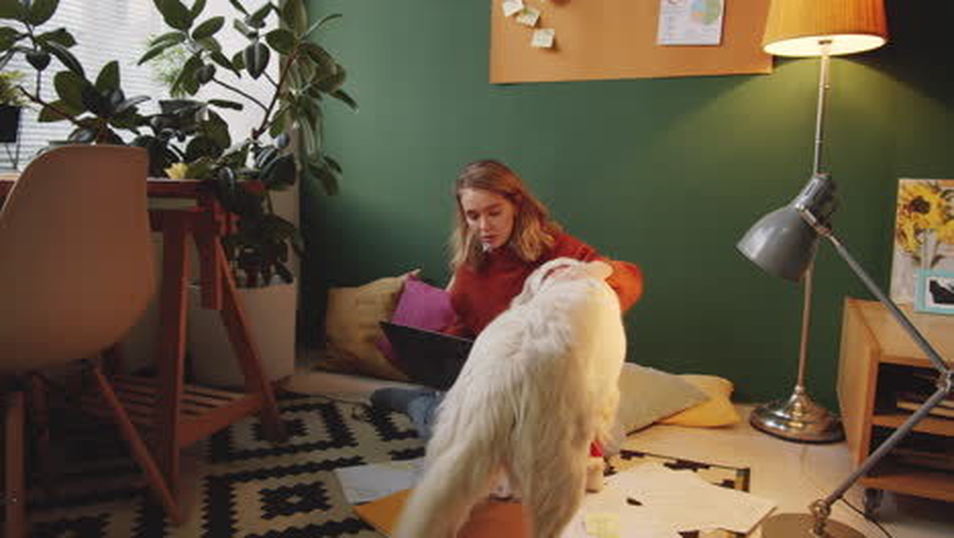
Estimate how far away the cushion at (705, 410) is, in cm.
241.2
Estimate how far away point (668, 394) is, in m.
2.44
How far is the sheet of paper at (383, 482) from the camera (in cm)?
194.5
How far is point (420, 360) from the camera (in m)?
1.74
